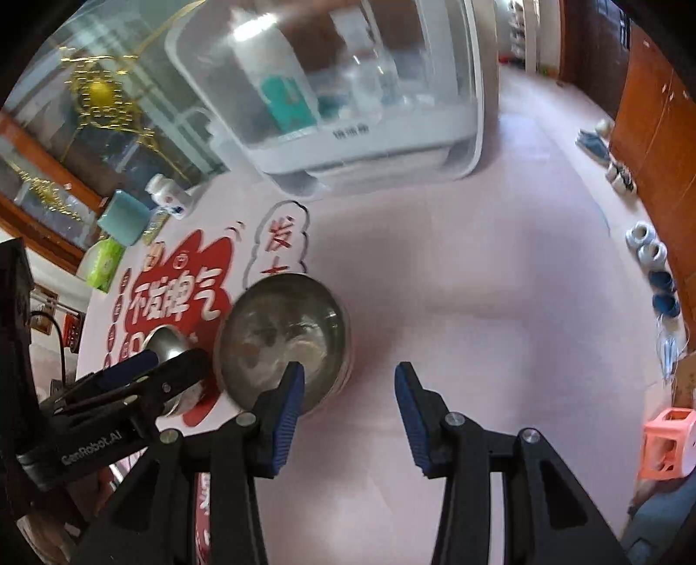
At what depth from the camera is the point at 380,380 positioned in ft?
0.731

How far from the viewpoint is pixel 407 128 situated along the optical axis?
0.653 feet

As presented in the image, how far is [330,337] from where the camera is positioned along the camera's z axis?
0.184 meters

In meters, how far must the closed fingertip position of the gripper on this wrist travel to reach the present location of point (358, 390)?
0.106

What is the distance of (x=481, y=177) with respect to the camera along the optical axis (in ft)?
0.864

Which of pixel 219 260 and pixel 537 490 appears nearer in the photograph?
pixel 537 490

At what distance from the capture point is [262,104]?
0.687 ft

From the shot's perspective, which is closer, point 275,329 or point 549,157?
point 275,329

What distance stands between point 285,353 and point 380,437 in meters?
0.107

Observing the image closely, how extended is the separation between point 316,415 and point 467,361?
0.469 feet

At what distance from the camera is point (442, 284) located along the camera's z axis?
0.236 m

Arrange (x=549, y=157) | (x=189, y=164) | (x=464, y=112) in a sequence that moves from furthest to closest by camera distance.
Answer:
(x=189, y=164)
(x=549, y=157)
(x=464, y=112)

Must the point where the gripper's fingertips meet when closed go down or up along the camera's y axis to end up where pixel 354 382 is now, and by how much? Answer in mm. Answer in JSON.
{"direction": "down", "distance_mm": 38}

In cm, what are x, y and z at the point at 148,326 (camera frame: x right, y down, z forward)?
(-34.0, 4.6, 35.6)

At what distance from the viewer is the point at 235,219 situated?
36.7 centimetres

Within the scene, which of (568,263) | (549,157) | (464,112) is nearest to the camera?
(464,112)

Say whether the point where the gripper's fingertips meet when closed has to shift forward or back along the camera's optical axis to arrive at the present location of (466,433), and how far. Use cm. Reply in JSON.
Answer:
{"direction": "back", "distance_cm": 6.1}

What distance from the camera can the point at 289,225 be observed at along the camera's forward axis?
1.059 ft

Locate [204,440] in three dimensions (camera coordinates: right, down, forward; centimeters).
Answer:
(-4.7, 4.6, 6.9)

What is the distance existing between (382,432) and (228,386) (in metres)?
0.134

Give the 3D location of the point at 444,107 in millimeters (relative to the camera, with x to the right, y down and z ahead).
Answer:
(83, -167, 176)

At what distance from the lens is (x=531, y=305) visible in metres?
0.201

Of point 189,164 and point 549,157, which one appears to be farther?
point 189,164

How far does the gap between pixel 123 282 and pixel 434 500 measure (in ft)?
2.268

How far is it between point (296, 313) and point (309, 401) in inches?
2.73

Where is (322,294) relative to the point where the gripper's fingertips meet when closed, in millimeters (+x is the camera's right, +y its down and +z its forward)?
(-21, -40, 63)

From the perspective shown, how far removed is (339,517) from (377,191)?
353mm
